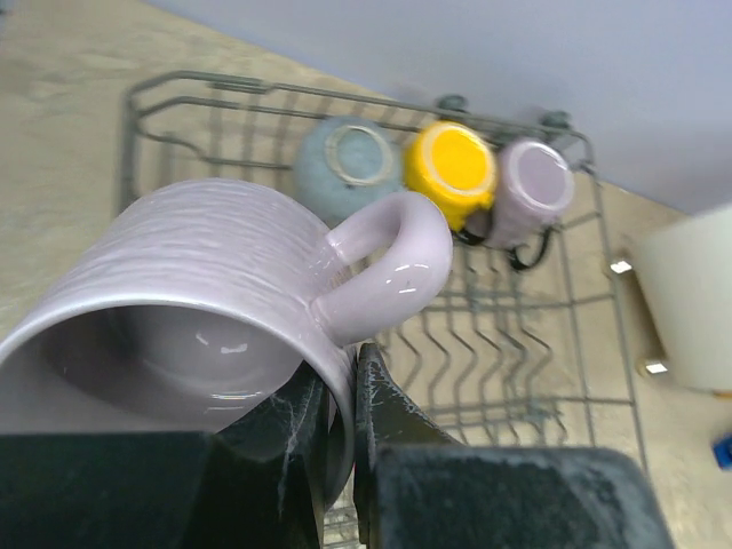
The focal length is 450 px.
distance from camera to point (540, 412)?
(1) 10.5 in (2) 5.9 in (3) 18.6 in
(3) 18.6 in
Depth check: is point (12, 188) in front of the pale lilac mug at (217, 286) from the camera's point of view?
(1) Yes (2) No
(2) No
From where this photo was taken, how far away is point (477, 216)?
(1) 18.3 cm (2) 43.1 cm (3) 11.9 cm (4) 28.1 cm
(2) 43.1 cm
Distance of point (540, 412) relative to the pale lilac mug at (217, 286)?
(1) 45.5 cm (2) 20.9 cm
(1) 45.5 cm
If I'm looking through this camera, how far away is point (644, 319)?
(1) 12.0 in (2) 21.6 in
(2) 21.6 in
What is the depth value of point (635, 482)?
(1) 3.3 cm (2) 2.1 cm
(1) 3.3 cm
